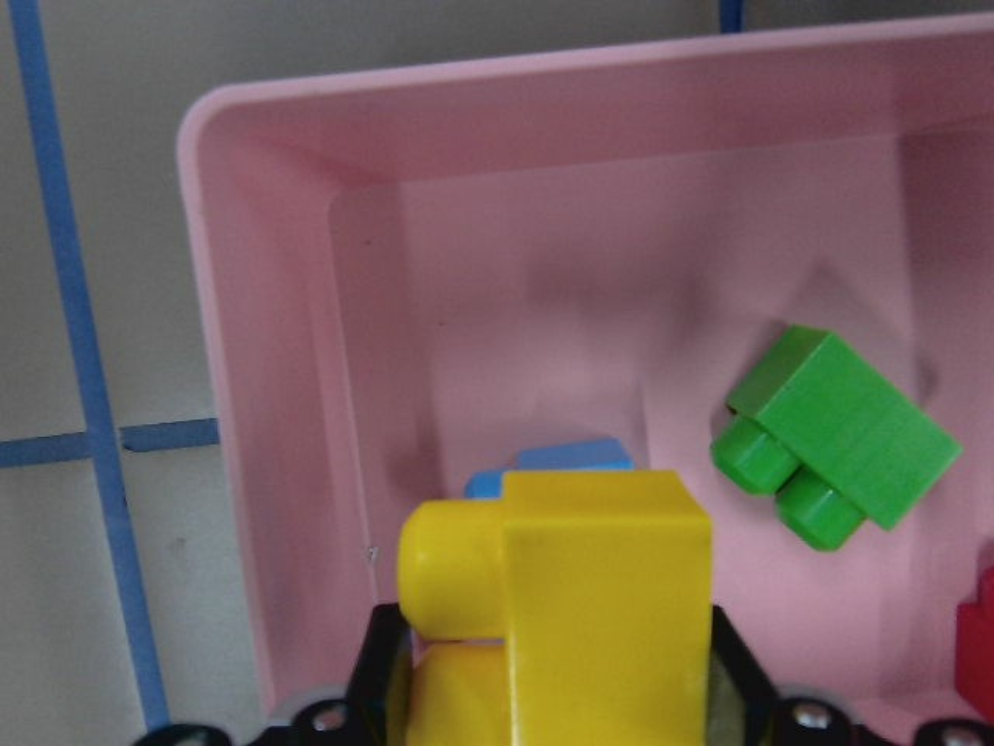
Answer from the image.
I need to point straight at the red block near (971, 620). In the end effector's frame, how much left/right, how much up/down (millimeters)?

169 to the right, 50 down

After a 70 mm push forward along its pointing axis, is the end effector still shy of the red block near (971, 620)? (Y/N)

Y.

